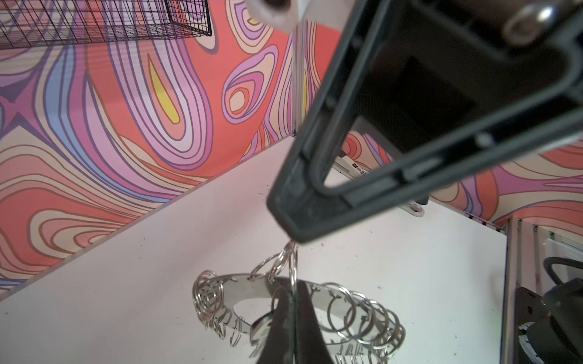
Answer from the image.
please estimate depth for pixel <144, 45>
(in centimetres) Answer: around 43.3 centimetres
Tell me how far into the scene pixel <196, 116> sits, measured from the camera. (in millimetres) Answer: around 570 millimetres
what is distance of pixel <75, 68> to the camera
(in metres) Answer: around 0.373 metres
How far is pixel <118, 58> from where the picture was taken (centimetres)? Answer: around 41.0 centimetres
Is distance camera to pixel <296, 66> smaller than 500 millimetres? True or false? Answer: false
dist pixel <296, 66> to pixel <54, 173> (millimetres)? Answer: around 709 millimetres
